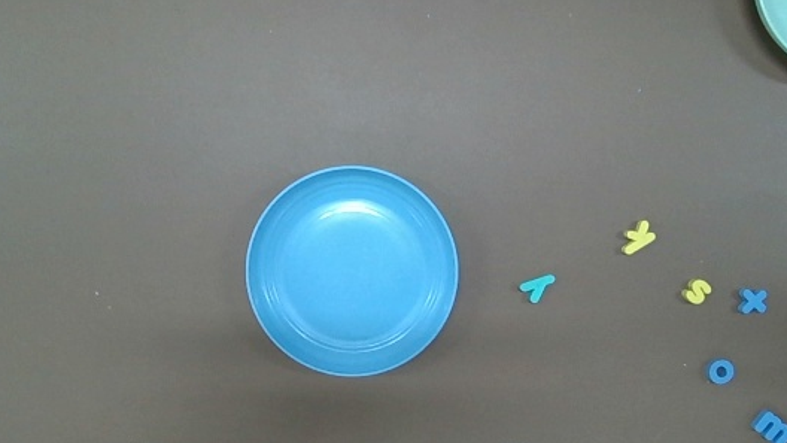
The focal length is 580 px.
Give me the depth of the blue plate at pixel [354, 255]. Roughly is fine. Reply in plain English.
The depth of the blue plate at pixel [354, 255] is 56 centimetres.
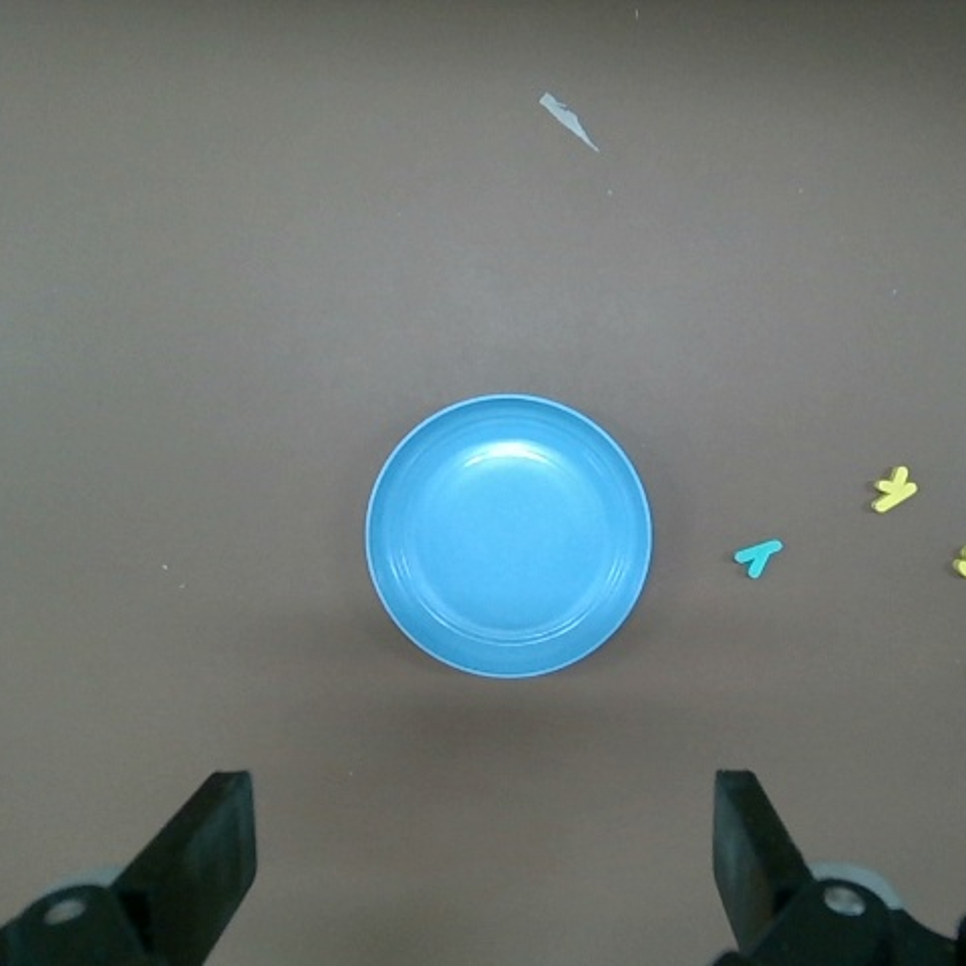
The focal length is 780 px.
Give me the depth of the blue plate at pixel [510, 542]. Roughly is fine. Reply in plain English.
The depth of the blue plate at pixel [510, 542] is 56 centimetres.
